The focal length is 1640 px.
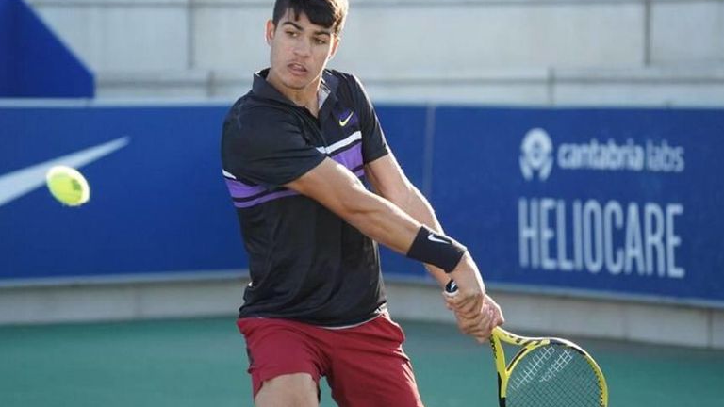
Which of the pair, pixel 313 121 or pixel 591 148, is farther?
pixel 591 148

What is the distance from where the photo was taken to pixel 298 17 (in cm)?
525

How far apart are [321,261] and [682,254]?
230 inches

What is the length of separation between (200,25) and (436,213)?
520 centimetres

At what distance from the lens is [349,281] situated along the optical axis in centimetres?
547

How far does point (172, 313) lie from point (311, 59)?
7.56 m

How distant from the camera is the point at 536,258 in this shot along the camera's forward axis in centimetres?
1160

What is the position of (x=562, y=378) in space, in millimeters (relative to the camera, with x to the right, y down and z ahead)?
(979, 854, 7991)

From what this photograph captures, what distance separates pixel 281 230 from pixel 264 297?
0.82 ft

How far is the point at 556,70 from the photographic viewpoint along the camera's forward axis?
15915mm

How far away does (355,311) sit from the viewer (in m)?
5.46

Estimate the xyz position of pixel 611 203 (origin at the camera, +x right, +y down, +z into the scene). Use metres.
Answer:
(1.69, 0.00, 11.11)

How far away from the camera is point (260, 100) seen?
5369mm

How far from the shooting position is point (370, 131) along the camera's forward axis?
5668 millimetres

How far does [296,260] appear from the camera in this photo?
5.36 metres

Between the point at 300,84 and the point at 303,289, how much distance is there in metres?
0.67

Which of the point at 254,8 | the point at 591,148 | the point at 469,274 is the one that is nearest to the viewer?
the point at 469,274

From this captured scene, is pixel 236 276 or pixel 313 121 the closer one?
pixel 313 121

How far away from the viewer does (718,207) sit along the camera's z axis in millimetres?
10647

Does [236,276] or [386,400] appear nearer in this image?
[386,400]

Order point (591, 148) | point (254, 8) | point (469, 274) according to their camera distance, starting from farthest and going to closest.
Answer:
point (254, 8)
point (591, 148)
point (469, 274)

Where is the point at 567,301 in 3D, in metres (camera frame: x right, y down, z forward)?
(1.46, 0.70, 11.59)

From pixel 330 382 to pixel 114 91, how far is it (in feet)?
35.7
